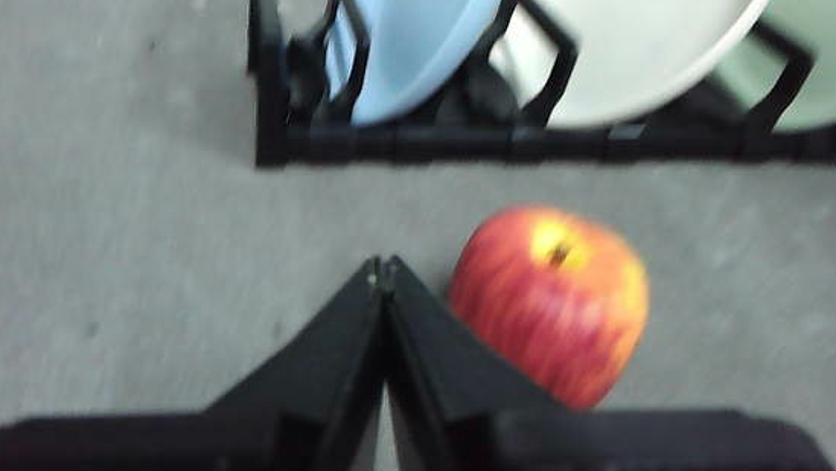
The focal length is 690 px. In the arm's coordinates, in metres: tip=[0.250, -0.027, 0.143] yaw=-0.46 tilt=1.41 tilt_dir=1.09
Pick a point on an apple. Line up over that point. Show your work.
Apple: at (552, 297)
Spot straight below the gripper: below the picture
Error right in the picture ≈ 0.070 m
Error up in the picture ≈ 0.080 m
Picture right, in the arm's axes = (cos(yaw), sin(yaw)) = (cos(-0.46), sin(-0.46)) = (0.896, -0.444)
Picture up, in the arm's axes = (-sin(yaw), cos(yaw)) = (0.444, 0.896)
Move = error right × picture right + error up × picture up = 0.070 × (0.896, -0.444) + 0.080 × (0.444, 0.896) = (0.098, 0.041) m
Target = tip + move = (0.250, -0.027) + (0.098, 0.041) = (0.348, 0.014) m
Length of the move = √(0.098² + 0.041²) = 0.106 m
Lined up before the move (within 0.02 m)? 0.106 ≥ 0.02, so no
